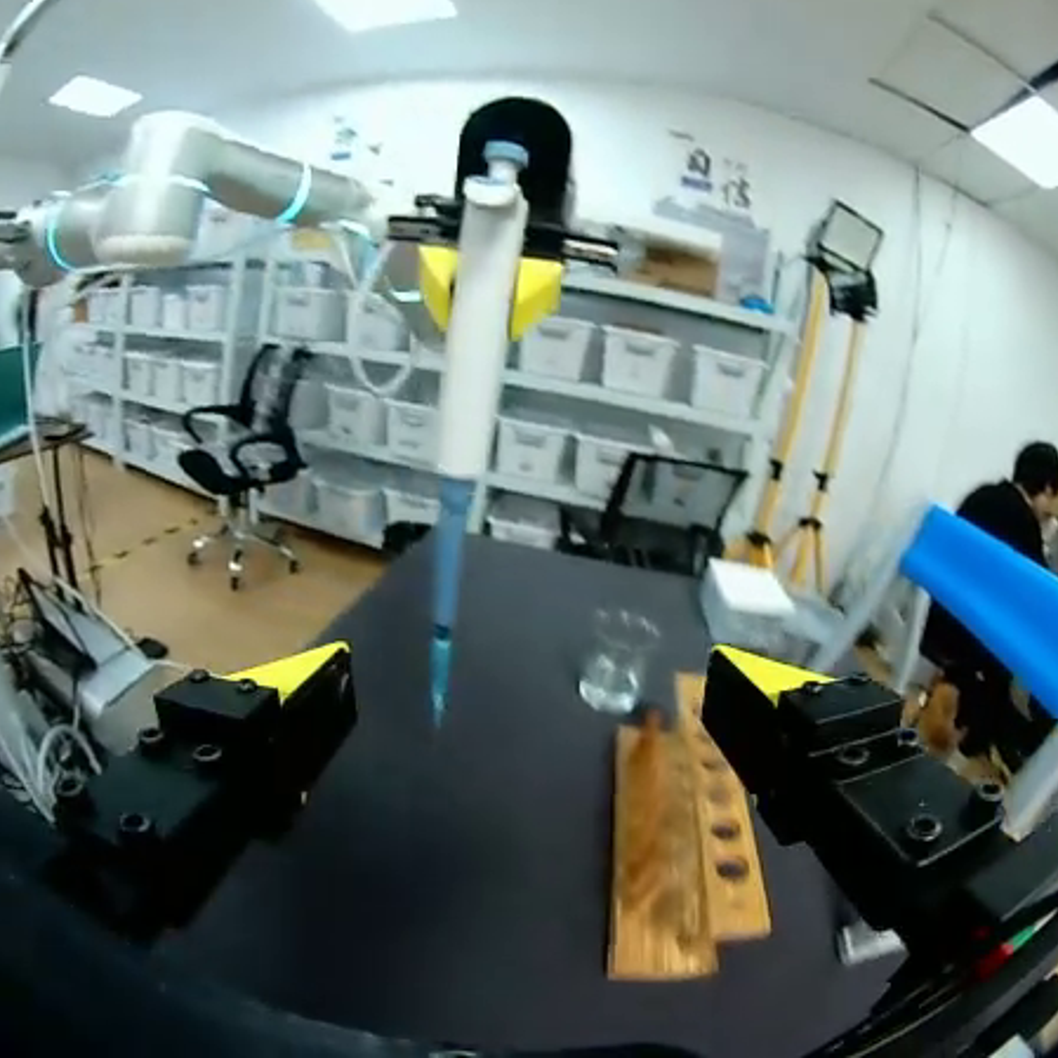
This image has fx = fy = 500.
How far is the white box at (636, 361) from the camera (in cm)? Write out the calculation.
Actual span ~ 26.1 cm
Edges: (603, 355), (670, 368)
Span in pixels = sqrt((670 - 603)**2 + (368 - 355)**2) = 68 px
Depth = focal length * actual span / span in pixels = 500 * 26.1 / 68 = 191.9 cm
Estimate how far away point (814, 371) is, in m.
2.118
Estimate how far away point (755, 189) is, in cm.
200.2
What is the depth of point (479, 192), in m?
0.158
